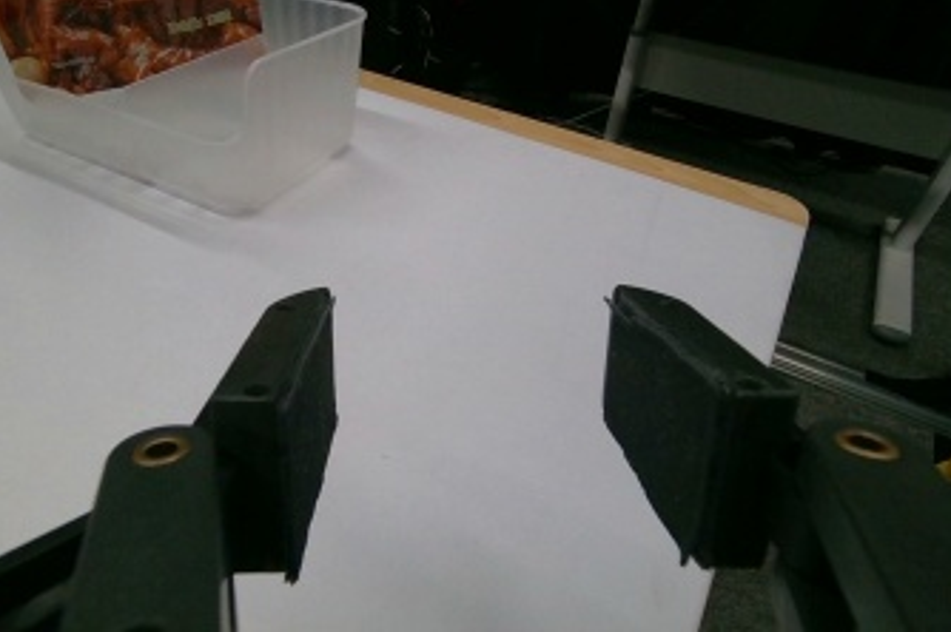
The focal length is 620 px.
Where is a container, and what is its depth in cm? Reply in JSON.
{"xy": [249, 118], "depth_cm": 33.1}
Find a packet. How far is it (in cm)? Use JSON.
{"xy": [106, 15], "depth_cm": 37.5}
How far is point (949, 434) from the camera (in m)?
1.10
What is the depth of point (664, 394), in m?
0.08
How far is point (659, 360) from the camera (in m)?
0.08
